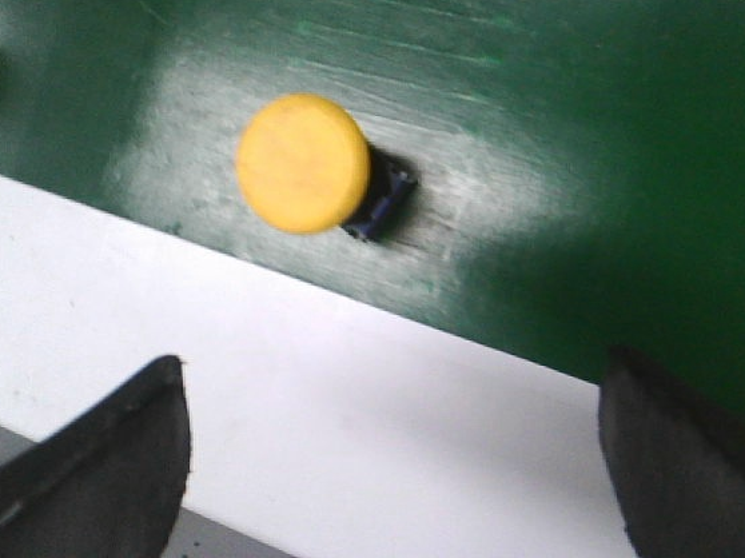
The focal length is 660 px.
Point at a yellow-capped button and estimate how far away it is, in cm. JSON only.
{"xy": [303, 156], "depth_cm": 18.0}
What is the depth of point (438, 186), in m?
0.248
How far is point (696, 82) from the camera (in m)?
0.235
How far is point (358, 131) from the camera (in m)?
0.183
